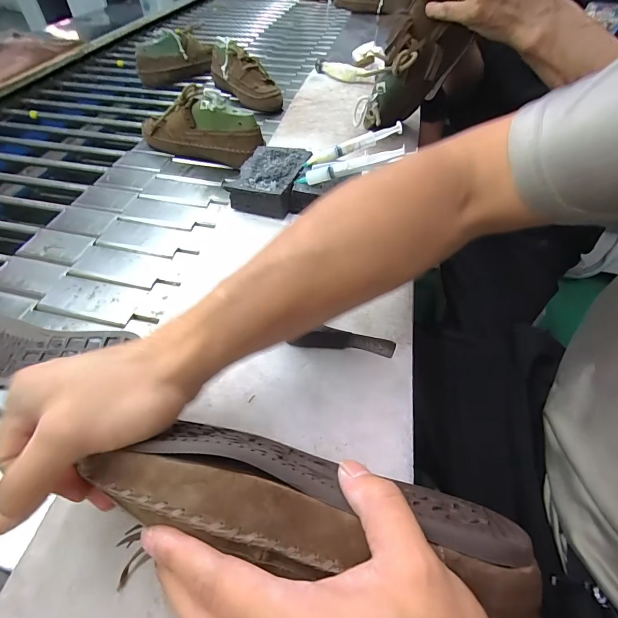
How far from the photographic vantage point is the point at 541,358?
17.41 inches

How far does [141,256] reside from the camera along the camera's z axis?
19.62 inches

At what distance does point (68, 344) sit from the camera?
0.383m

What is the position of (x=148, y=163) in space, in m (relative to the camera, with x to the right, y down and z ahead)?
(-0.307, -0.275, 0.669)

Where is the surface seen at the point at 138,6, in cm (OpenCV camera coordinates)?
(-84.5, -148.5, 175.3)

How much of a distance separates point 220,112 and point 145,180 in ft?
0.584

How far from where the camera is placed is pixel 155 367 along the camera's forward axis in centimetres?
19.0

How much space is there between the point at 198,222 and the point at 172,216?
0.049 meters

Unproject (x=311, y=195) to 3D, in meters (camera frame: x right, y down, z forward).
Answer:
(0.002, -0.144, 0.453)

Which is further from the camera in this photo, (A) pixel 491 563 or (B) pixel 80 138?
(B) pixel 80 138

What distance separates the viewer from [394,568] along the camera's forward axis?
146 mm

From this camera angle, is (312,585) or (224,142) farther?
(224,142)

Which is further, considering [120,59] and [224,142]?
[120,59]

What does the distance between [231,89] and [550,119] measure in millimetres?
859

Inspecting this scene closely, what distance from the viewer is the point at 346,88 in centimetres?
76.7

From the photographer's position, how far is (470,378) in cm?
46.3

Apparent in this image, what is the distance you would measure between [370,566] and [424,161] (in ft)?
0.788

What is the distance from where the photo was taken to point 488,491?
375 millimetres

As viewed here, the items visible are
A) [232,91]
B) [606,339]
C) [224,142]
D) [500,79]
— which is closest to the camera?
[606,339]

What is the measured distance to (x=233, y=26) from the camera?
1.678 meters

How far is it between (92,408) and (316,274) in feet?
0.479

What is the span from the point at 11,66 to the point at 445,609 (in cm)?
145.3

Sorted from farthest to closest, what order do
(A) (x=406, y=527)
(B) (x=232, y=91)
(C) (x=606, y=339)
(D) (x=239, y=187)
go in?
(B) (x=232, y=91)
(D) (x=239, y=187)
(C) (x=606, y=339)
(A) (x=406, y=527)
